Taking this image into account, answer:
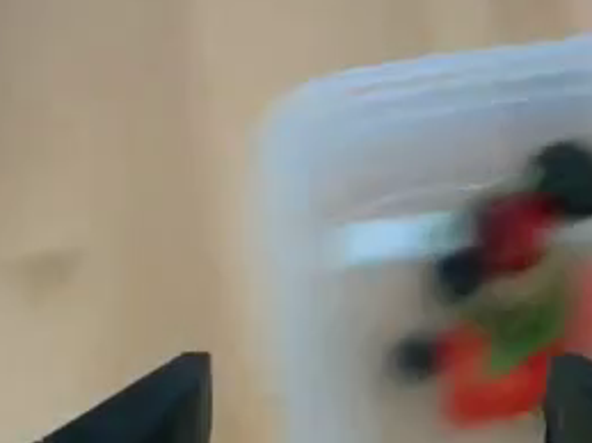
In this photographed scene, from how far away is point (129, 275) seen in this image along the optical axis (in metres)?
0.223

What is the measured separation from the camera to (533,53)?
0.760ft

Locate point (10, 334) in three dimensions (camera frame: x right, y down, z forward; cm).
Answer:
(-8.5, 3.4, 22.0)

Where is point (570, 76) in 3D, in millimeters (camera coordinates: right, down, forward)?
(85, -45, 230)

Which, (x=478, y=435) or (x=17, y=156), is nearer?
(x=478, y=435)

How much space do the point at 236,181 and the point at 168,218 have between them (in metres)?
0.023

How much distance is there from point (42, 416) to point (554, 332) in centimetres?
15.1

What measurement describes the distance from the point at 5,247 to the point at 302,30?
11.3cm

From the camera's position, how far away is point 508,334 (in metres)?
0.212

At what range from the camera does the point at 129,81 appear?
23.5 centimetres

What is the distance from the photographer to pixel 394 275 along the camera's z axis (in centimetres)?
22.0

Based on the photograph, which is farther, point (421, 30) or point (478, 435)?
point (421, 30)

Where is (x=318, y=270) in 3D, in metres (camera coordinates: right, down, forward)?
(0.007, 0.015, 0.221)

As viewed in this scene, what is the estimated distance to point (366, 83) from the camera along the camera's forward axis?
0.232 meters

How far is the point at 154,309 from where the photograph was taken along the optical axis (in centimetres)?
22.0

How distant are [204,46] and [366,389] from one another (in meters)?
0.117

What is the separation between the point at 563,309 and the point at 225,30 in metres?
0.134

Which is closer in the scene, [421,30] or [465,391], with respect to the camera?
[465,391]

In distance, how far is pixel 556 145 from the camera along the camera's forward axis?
0.210 m

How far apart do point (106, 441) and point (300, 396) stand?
0.467ft

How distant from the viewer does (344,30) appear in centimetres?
23.5
